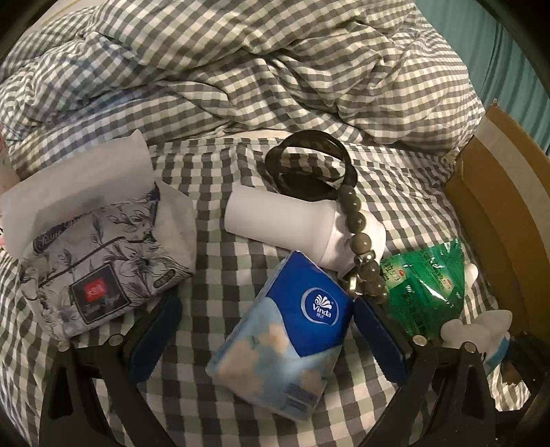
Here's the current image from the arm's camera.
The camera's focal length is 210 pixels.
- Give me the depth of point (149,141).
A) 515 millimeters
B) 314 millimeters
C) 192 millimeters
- C
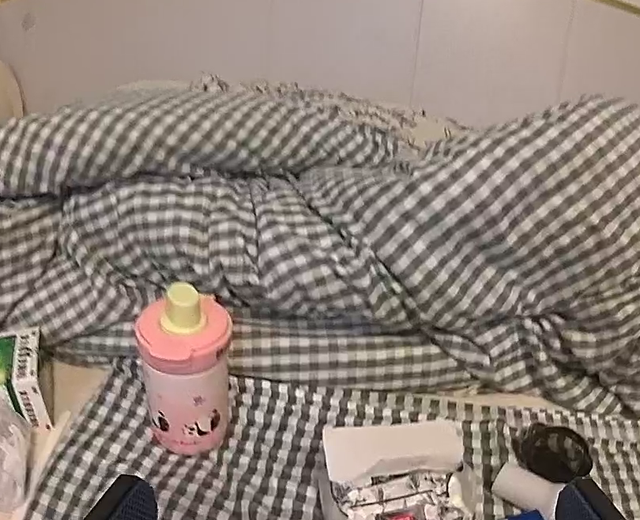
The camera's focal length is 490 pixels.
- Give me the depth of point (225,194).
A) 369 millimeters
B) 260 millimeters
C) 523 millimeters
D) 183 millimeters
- C
